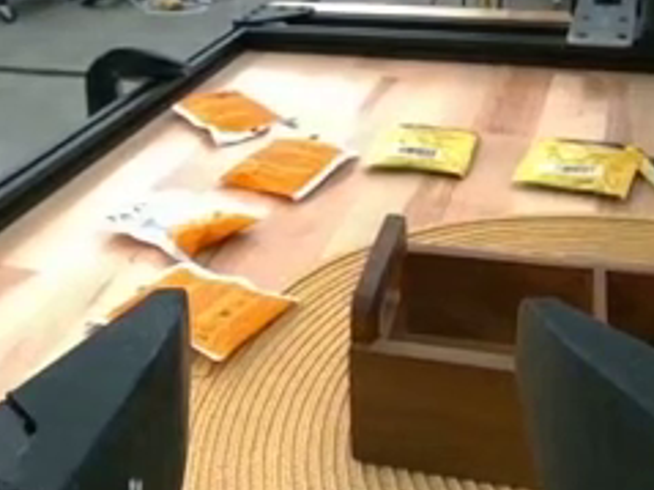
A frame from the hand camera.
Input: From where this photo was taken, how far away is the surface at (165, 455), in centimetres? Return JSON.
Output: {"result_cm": 8.8}
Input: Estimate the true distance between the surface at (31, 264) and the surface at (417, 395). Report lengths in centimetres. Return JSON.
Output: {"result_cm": 23.3}
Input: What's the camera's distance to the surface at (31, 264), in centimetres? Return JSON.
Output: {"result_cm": 44.6}
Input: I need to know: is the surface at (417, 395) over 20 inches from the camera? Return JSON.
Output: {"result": false}
